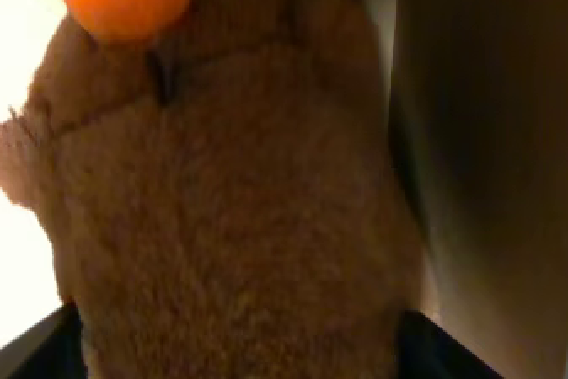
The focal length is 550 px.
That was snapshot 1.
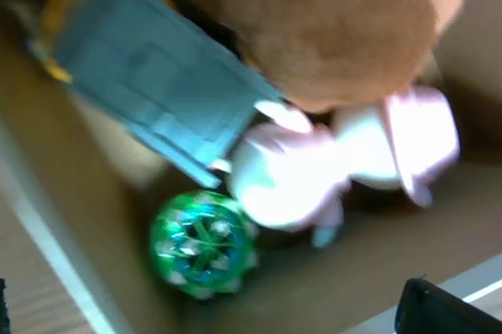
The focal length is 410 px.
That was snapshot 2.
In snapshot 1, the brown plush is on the left.
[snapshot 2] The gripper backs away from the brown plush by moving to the left.
